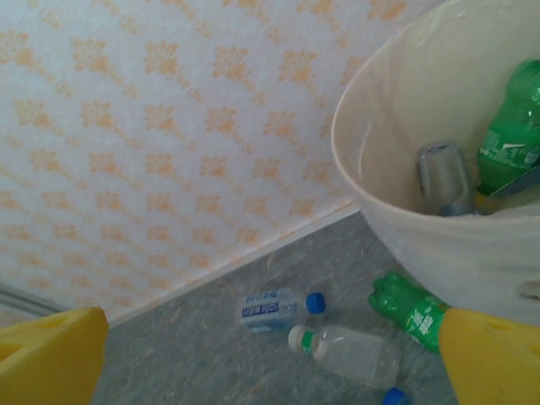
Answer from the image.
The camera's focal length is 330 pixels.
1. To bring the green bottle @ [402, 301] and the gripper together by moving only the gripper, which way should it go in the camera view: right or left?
right
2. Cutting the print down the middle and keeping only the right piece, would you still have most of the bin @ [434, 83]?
yes
